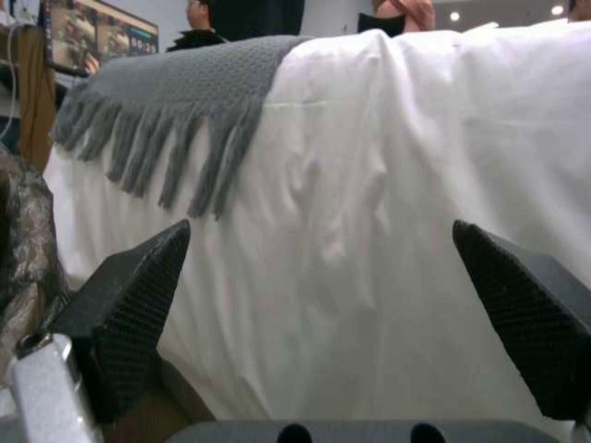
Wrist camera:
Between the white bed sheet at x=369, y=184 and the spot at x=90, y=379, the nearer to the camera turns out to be the spot at x=90, y=379.
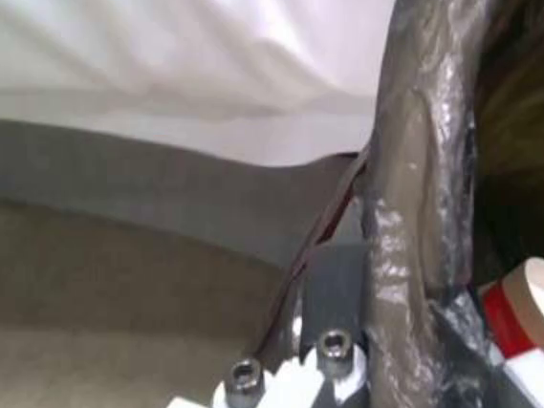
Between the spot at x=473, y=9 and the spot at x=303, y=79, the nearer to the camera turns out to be the spot at x=473, y=9.
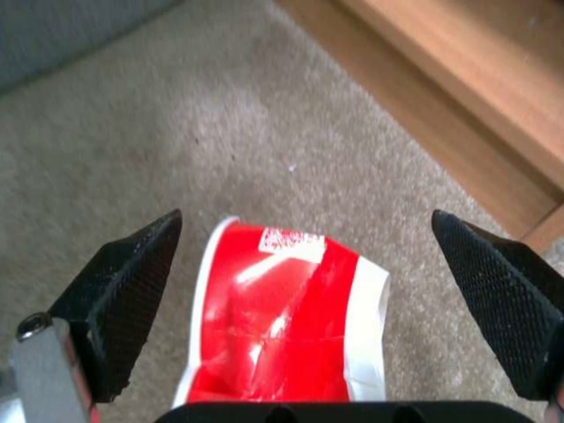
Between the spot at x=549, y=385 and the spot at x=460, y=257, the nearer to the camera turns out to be the spot at x=549, y=385.
